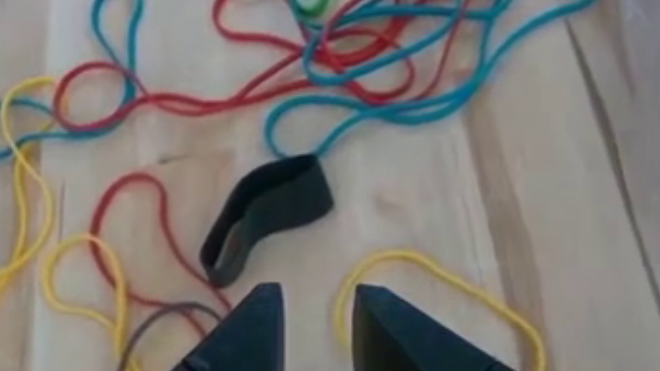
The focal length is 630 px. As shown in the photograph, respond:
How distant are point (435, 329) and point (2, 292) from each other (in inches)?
8.53

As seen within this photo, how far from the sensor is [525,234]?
0.218 m

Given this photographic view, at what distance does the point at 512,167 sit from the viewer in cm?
22.8

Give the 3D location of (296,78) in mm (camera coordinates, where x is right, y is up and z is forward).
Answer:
(-14, 43, 257)

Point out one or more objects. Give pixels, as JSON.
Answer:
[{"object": "short black band", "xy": [269, 209]}]

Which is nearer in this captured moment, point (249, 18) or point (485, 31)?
point (485, 31)

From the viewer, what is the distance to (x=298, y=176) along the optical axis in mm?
220

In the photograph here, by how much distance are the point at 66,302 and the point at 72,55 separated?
11.8cm

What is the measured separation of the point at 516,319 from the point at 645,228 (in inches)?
2.01

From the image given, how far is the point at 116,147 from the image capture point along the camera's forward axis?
0.260 m

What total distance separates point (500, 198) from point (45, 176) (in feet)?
0.609

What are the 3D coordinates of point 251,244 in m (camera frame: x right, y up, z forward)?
(-0.029, -0.022, 0.230)

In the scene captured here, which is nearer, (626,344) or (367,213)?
(626,344)

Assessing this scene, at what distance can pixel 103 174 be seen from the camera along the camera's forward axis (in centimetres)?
25.7

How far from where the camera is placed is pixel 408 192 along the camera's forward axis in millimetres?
231

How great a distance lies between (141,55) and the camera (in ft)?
0.906

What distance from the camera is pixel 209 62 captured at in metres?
0.268
